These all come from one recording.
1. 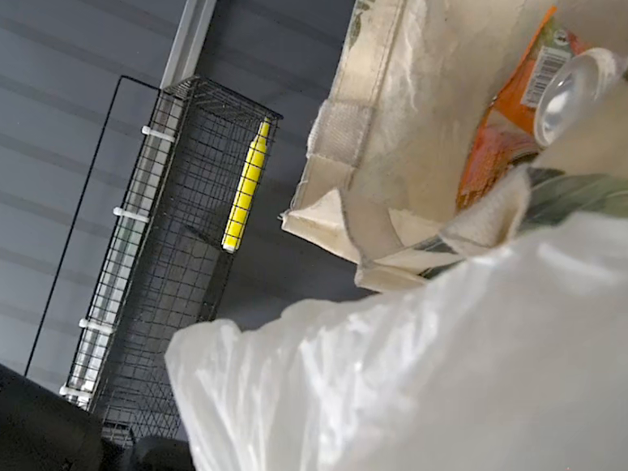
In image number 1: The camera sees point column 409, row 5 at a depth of 14.1in.
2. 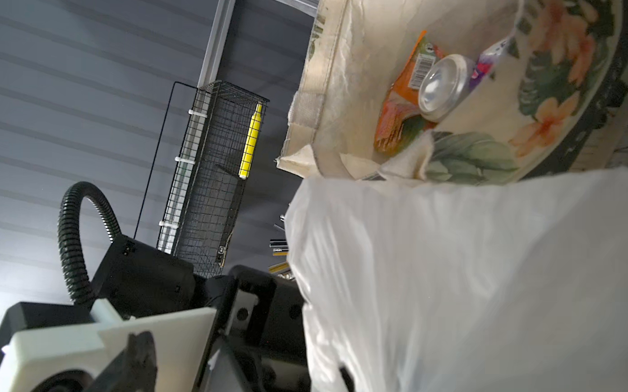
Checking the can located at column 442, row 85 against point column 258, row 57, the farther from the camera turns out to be point column 258, row 57.
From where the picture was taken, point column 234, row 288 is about 5.9in away.
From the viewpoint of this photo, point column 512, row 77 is 6.1in away.
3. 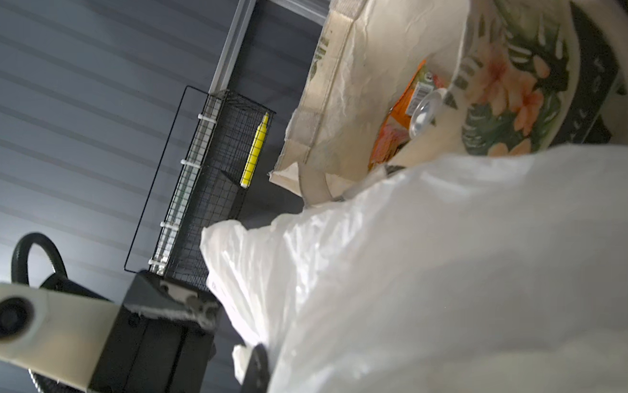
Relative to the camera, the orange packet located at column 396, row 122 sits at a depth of 15.2in.
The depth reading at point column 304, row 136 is 14.2in.
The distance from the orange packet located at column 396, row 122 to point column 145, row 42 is 19.7in.
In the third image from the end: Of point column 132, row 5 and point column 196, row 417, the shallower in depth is point column 196, row 417.
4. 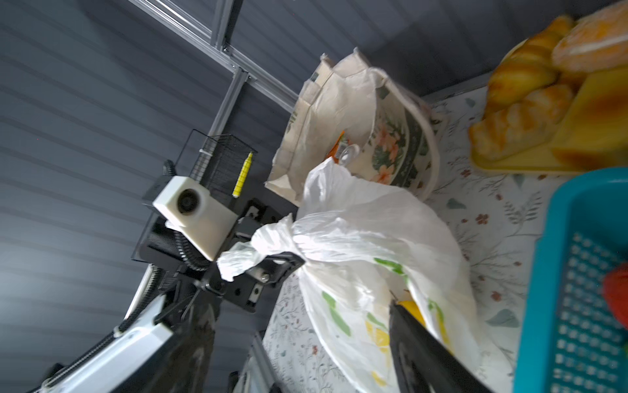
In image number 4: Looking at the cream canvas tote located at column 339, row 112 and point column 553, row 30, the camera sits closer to point column 553, row 30.
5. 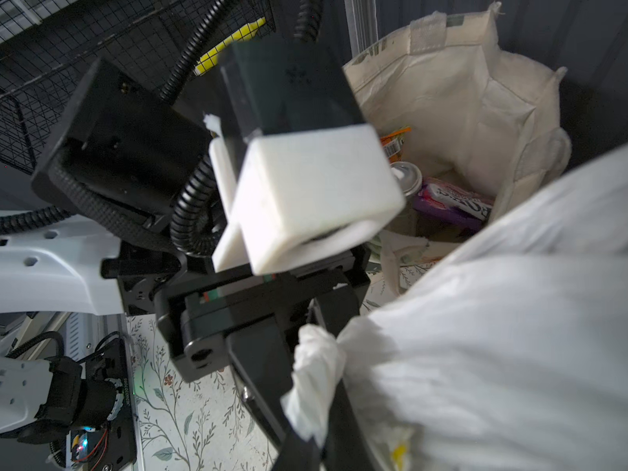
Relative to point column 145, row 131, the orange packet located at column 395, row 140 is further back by 10.1in.
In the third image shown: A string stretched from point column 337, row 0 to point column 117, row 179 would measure 20.2in.
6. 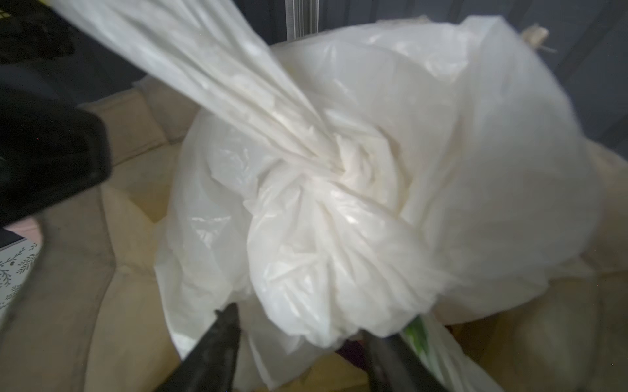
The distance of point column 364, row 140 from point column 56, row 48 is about 4.9in.
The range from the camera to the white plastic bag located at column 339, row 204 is 2.6in.
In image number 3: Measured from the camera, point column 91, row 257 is 23.7in away.
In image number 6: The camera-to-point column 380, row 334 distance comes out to 2.9in.
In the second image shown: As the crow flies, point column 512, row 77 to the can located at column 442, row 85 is 5.5in.
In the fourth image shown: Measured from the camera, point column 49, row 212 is 20.1in away.
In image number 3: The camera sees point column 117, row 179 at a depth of 23.3in.
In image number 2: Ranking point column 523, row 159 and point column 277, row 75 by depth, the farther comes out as point column 277, row 75.
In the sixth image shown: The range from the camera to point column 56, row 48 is 3.4in.
